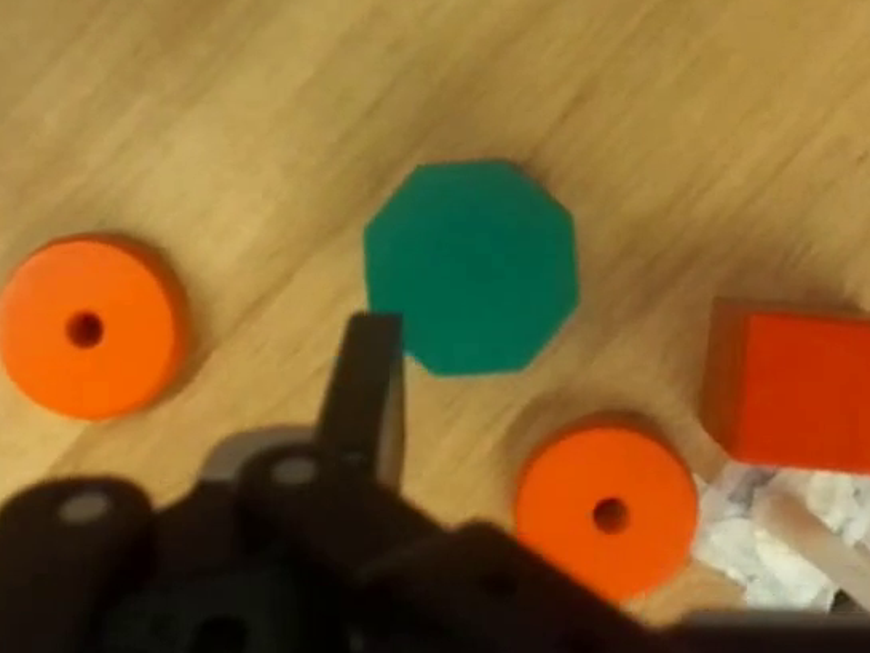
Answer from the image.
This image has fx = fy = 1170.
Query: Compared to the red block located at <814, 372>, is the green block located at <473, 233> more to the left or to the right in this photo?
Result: Left.
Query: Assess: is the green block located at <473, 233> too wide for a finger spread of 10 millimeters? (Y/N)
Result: Y.
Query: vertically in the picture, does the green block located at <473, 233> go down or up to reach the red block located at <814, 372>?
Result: Down.
